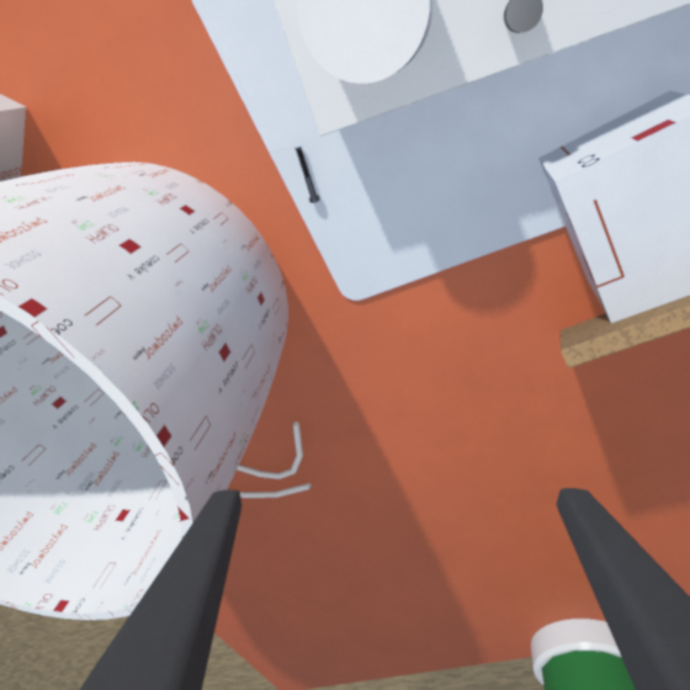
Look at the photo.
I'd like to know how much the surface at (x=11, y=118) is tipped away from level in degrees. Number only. 90
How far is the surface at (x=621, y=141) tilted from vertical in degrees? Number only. 0
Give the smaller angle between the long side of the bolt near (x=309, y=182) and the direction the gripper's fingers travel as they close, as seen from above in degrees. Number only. 74
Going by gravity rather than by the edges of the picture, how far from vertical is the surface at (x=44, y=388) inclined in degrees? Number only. 6
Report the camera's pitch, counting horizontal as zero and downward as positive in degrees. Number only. 57
